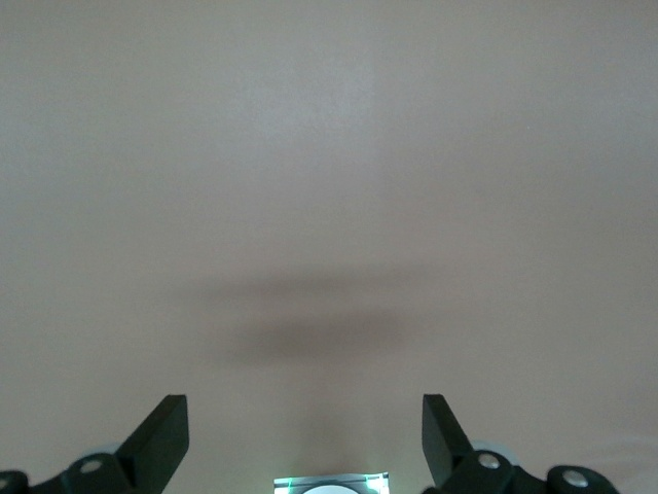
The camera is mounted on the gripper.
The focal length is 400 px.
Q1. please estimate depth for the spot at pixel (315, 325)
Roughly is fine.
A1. 616 mm

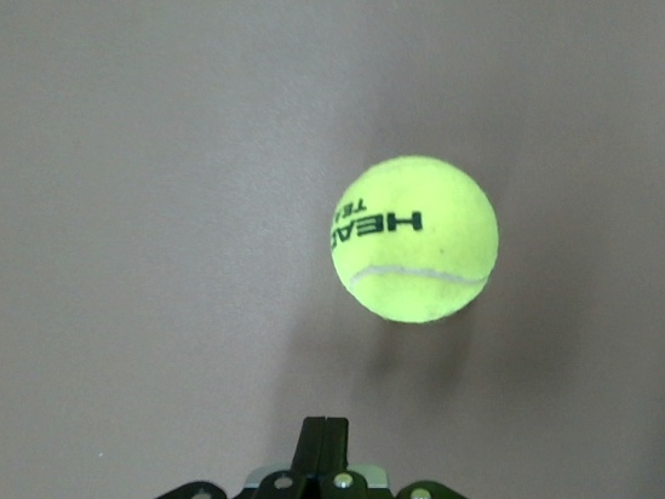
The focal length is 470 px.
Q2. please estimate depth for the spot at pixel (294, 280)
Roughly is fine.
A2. 224 mm

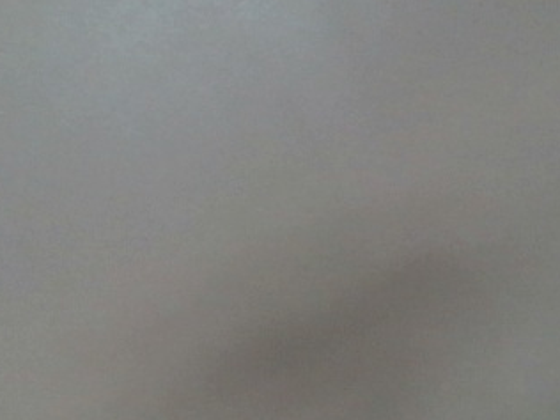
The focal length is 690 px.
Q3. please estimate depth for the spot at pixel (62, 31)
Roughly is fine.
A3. 559 mm

